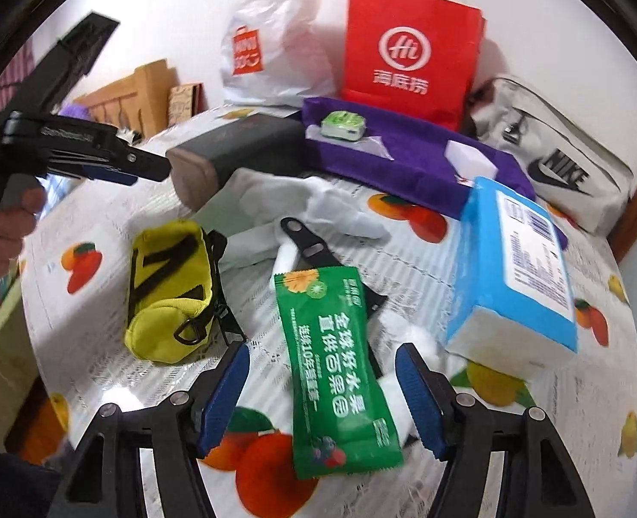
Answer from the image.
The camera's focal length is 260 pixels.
Q: Check whether point 459,103 lies at a greater depth than point 363,222. True or false?
A: true
Q: Camera distance of the green snack packet at 339,372? In centimetres, please. Roughly is fine.
A: approximately 13 centimetres
Q: Pick the farther one: point 265,80 or point 491,309.
A: point 265,80
